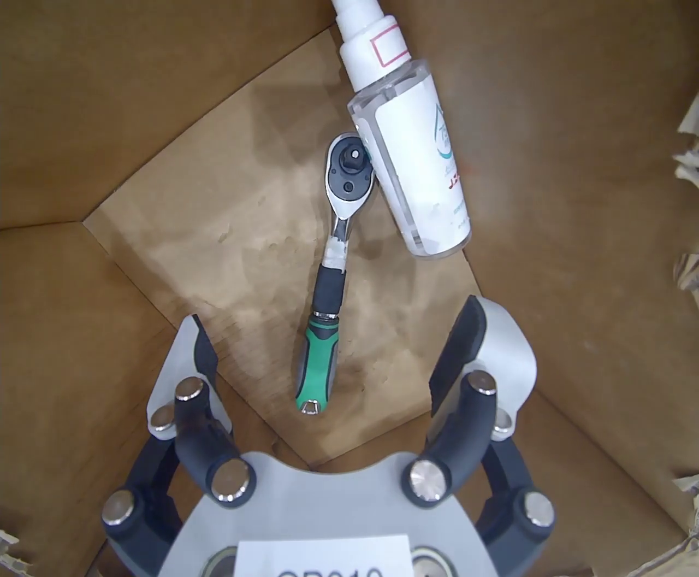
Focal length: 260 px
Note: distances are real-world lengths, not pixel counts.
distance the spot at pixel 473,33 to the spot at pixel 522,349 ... 101 mm
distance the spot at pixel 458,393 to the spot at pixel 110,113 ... 169 mm
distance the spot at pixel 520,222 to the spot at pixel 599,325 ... 51 mm
